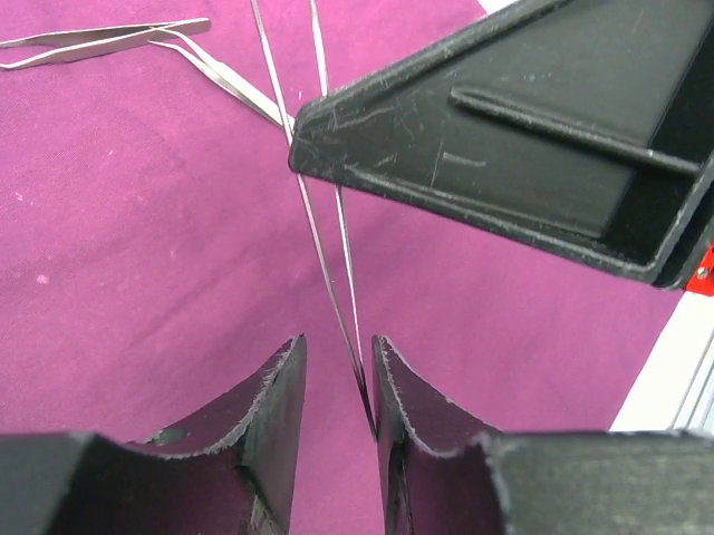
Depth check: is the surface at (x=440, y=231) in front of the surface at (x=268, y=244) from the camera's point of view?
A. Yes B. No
B
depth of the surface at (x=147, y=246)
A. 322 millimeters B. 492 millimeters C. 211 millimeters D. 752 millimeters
C
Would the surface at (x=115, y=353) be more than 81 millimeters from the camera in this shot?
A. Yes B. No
A
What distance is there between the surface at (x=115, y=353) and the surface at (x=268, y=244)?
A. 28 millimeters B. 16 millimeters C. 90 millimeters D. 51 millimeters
C
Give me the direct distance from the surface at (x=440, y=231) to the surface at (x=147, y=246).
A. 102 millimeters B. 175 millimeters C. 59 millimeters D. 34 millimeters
B
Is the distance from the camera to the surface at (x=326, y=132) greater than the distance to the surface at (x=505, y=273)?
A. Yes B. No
B
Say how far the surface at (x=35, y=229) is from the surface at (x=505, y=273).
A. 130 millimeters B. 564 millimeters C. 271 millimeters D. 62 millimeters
C
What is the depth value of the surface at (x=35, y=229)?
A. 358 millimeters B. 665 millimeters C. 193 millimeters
C
